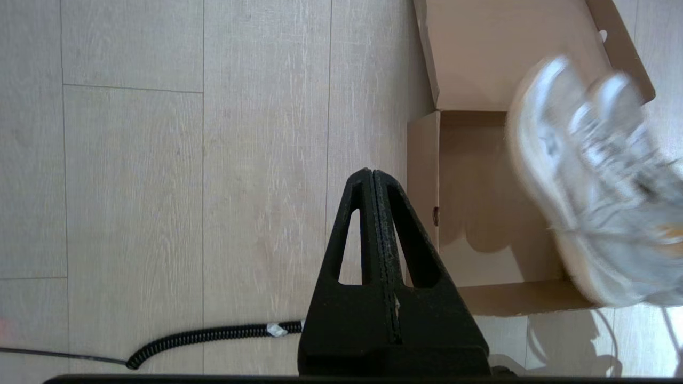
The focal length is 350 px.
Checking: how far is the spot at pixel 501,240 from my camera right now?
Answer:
approximately 25.8 inches
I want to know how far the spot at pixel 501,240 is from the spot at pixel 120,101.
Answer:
approximately 27.4 inches
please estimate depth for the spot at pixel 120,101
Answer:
approximately 21.8 inches
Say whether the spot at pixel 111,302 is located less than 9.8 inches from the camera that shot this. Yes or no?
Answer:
no
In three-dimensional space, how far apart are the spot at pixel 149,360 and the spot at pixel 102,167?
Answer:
approximately 12.9 inches
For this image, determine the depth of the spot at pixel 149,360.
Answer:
approximately 23.4 inches
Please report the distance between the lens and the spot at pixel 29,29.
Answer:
approximately 20.7 inches
